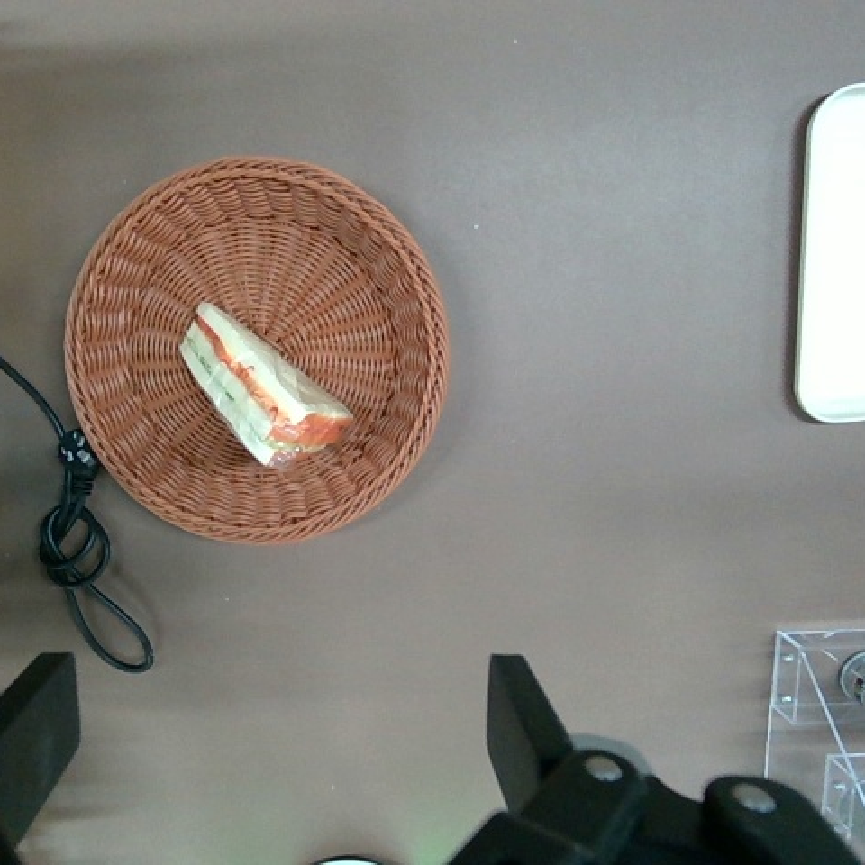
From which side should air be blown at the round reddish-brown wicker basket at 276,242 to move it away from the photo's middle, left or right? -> Right
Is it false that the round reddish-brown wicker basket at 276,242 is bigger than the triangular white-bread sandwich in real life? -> No
